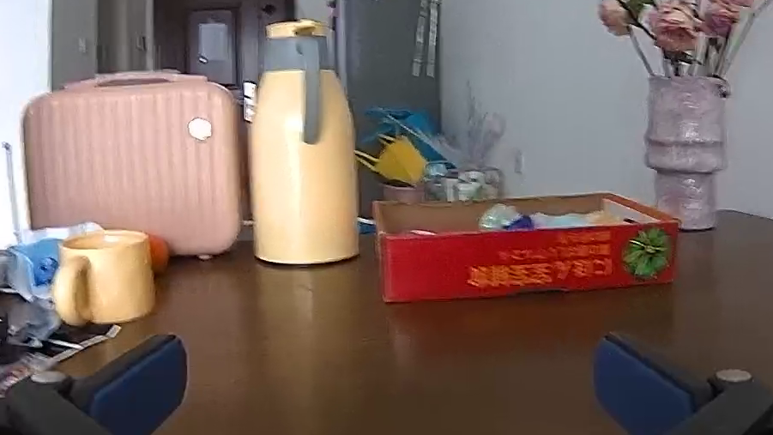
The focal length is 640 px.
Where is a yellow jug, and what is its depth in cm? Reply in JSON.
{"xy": [307, 148], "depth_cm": 79.4}
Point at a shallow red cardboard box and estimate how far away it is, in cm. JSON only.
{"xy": [530, 263], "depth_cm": 64.9}
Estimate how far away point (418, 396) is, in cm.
43.4
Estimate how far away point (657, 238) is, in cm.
65.2
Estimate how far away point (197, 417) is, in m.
0.40
